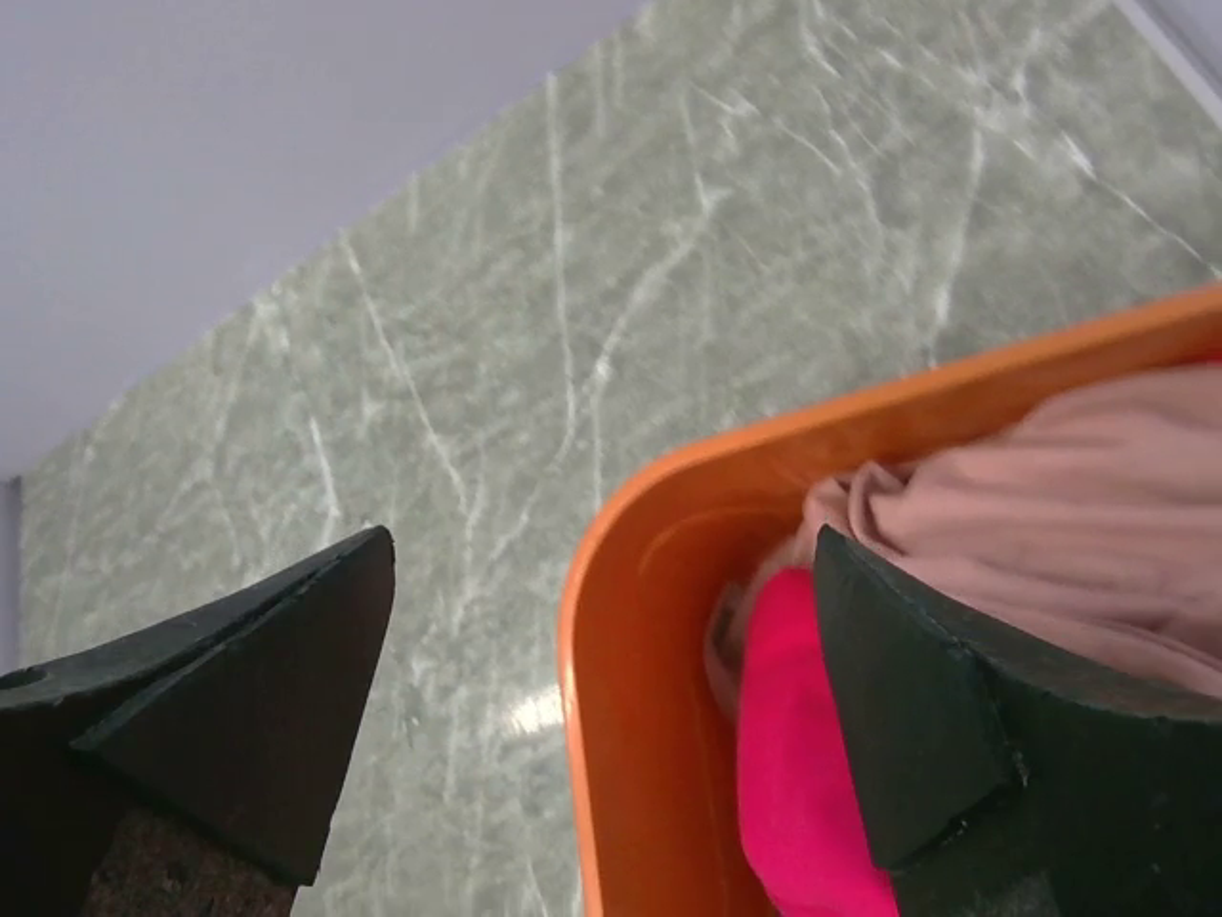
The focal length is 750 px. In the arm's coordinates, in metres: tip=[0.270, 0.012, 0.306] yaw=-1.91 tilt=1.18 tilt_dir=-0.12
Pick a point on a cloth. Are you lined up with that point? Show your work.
Cloth: at (799, 820)
Where the gripper would land, going straight down: (880, 610)
Offset right in the picture ~ -0.004 m
Offset up in the picture ~ -0.077 m
Picture right, in the arm's axes = (cos(yaw), sin(yaw)) = (cos(-1.91), sin(-1.91)) = (-0.333, -0.943)
Picture up, in the arm's axes = (-sin(yaw), cos(yaw)) = (0.943, -0.333)
Move = offset right * picture right + offset up * picture up = -0.004 * (-0.333, -0.943) + (-0.077) * (0.943, -0.333) = (-0.071, 0.029) m
Goal = tip + move = (0.270, 0.012) + (-0.071, 0.029) = (0.199, 0.041) m
Length of the move = sqrt((-0.071)**2 + 0.029**2) = 0.077 m
Lined up (within 0.02 m)? 0.077 >= 0.02, so no
